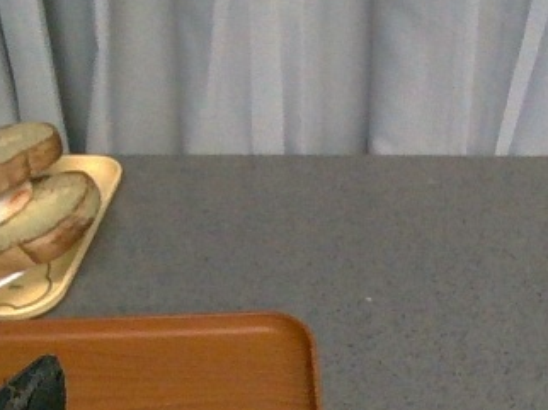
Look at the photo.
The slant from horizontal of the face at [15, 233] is 9°.
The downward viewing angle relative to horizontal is 32°.
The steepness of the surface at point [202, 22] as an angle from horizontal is 89°.
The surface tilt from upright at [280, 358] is 89°.
